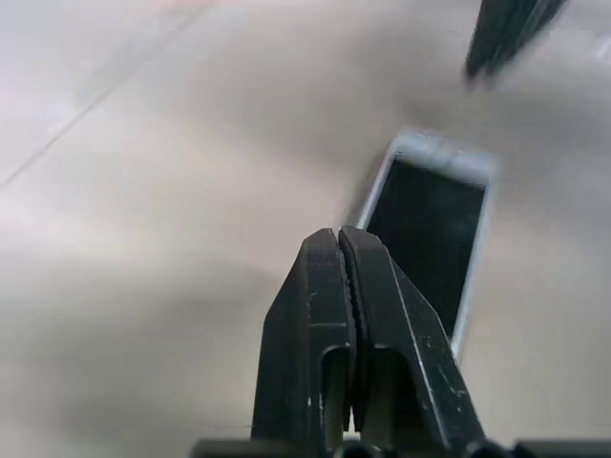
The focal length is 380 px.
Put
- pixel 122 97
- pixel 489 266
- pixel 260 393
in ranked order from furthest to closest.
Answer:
pixel 122 97, pixel 489 266, pixel 260 393

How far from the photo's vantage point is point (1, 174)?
0.184 metres

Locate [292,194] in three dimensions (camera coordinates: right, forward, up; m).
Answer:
(-0.006, 0.191, 0.018)

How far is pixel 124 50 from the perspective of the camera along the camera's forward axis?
0.823ft

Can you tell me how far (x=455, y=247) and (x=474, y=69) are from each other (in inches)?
3.25

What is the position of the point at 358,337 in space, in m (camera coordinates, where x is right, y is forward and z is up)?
(0.009, 0.061, -0.017)

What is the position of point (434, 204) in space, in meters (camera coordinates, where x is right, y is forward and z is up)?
(0.066, 0.192, 0.013)

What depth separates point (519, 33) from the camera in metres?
0.158

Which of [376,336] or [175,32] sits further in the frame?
[175,32]

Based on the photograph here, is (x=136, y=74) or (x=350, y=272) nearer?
(x=350, y=272)

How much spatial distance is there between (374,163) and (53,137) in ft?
0.569

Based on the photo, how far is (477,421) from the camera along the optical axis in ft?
0.173

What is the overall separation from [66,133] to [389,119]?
0.600ft

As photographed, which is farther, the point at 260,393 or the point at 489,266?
the point at 489,266

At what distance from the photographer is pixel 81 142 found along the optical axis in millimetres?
200

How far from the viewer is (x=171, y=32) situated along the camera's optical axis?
266 millimetres

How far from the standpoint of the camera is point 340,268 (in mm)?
73

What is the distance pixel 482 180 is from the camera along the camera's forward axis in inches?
8.00

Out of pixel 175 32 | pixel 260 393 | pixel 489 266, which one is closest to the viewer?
pixel 260 393

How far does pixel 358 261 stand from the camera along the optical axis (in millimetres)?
73

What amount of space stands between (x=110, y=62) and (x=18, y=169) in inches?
3.84

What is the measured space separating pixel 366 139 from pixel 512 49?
8.1 cm

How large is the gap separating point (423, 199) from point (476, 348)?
3.00 inches
